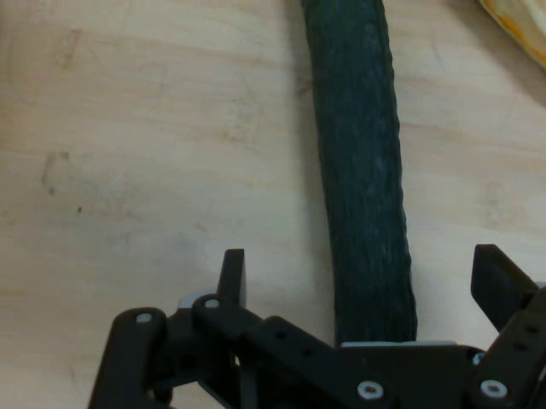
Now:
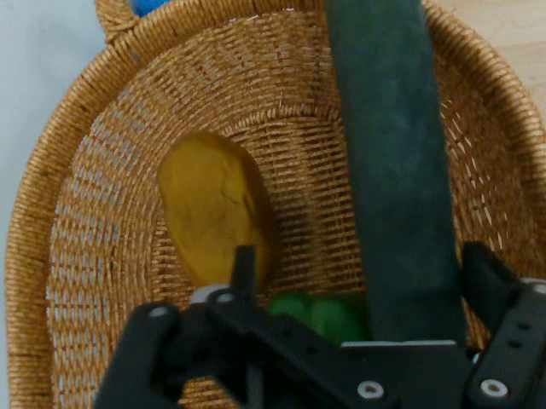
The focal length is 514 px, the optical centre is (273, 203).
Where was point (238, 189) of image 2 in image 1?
out of view
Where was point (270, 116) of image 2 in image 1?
out of view
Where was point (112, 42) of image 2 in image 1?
out of view
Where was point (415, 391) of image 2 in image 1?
on the gripper
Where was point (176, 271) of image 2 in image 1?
out of view
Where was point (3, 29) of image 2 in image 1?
out of view
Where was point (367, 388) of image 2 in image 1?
on the gripper
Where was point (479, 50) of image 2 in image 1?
out of view
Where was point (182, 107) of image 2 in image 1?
out of view
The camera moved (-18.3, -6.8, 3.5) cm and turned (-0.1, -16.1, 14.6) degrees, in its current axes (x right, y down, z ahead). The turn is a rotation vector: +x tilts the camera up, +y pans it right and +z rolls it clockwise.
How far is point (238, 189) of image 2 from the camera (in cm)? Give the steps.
Same point in image 1: out of view, so can't triangulate
Depth by eye ≈ 24.5 cm
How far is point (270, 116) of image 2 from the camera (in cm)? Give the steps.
Same point in image 1: out of view, so can't triangulate
Depth by eye ≈ 30.0 cm
